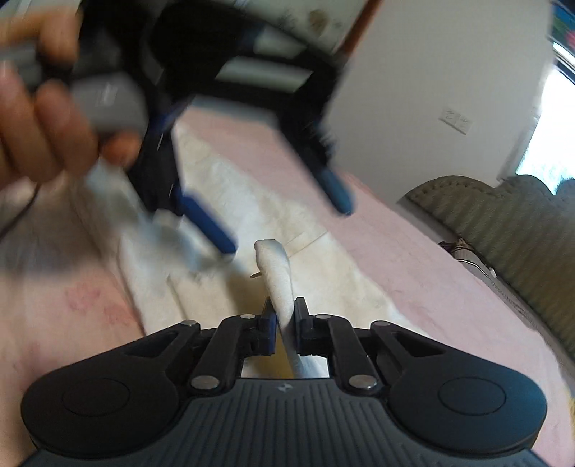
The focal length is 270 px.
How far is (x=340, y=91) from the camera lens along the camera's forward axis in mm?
1444

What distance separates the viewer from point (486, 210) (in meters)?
1.087

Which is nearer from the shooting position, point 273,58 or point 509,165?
point 273,58

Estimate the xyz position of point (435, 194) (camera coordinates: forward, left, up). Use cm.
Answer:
(123.4, -77.7, 24.8)

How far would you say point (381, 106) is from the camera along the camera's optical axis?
1.338 meters

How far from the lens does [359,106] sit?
55.35 inches

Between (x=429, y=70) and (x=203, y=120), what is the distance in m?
1.339

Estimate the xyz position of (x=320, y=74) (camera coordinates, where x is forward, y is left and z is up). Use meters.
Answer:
(0.095, -0.014, 0.069)

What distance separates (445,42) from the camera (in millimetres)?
1013

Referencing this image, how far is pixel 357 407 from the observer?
5.0cm

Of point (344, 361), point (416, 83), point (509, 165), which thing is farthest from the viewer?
point (416, 83)

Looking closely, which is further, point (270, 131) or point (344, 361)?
point (270, 131)

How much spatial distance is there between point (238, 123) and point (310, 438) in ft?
2.463

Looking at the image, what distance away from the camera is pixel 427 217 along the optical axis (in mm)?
1307

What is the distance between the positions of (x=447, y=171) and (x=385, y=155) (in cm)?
36.4

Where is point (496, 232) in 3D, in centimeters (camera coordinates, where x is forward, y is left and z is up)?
(107.0, -107.6, 5.0)

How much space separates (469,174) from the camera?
1140 millimetres

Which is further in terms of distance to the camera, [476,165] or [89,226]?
[476,165]

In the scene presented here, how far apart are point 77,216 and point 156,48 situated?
0.164m

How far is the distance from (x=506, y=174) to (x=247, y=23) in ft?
4.983

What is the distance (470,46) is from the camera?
938mm

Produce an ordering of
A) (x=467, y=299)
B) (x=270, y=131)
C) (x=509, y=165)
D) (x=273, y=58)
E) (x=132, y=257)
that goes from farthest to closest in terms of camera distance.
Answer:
(x=509, y=165) → (x=270, y=131) → (x=467, y=299) → (x=132, y=257) → (x=273, y=58)

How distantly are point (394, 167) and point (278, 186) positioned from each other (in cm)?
116.1
